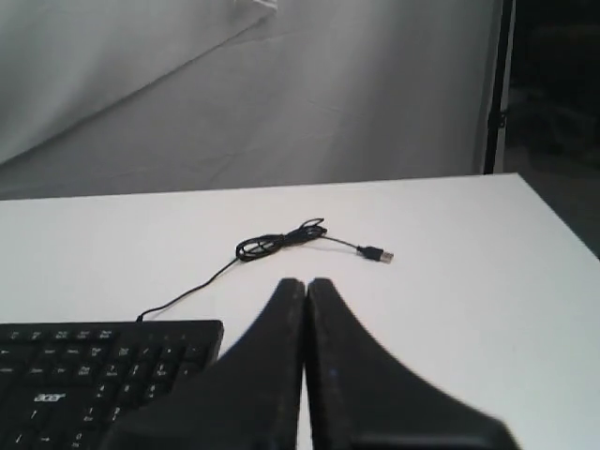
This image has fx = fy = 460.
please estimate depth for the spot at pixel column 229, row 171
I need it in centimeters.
Roughly 111.1 centimeters from the viewpoint.

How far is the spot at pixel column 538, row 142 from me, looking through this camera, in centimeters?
About 250.5 centimeters from the camera.

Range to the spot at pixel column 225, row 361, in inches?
Close to 3.0 inches.

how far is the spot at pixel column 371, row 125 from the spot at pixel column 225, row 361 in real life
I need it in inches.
About 40.2 inches, straight-line.

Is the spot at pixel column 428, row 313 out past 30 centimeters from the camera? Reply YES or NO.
YES

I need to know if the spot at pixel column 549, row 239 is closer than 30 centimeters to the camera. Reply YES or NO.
NO

